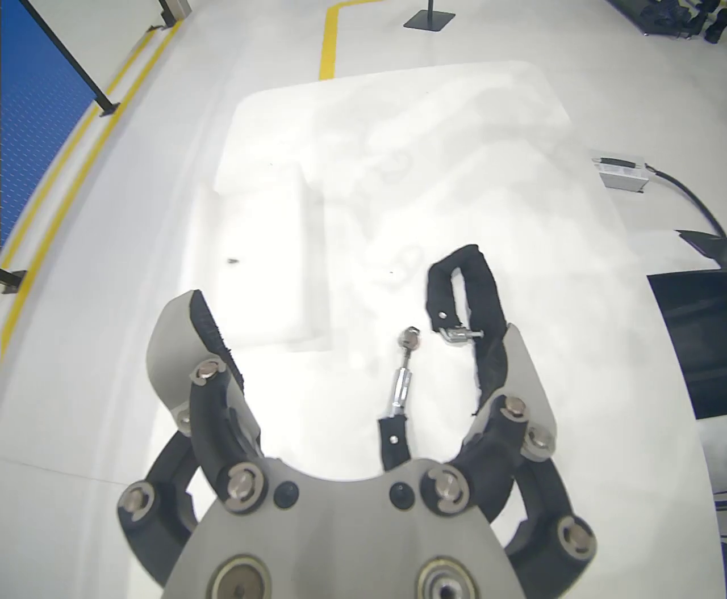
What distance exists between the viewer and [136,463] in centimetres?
88.5

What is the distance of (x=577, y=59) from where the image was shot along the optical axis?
4.676 feet

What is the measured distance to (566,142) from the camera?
39.0 centimetres

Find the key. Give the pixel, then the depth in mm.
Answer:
[409,339], 304 mm

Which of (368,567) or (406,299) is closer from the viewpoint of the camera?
(368,567)

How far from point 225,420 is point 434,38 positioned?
2.479 m

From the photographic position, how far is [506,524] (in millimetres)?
232

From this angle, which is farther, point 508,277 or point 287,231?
point 287,231

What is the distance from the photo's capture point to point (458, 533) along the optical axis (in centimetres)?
5.2

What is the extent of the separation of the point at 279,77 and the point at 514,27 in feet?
5.263

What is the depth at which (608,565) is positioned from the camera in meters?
0.203

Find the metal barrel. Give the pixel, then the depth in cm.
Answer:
(400, 389), 29.0 cm

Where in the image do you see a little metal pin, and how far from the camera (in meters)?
[455,334], 0.296 meters

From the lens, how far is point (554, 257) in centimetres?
32.5

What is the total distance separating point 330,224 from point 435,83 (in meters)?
0.365

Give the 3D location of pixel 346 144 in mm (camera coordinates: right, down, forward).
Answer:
(-3, -271, 455)

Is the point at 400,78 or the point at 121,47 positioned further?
the point at 121,47

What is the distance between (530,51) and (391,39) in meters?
0.882

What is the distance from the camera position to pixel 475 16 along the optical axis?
173.8cm

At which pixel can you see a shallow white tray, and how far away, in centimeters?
(262,273), 35.8 centimeters

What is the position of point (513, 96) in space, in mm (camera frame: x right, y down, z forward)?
(287, -361, 444)
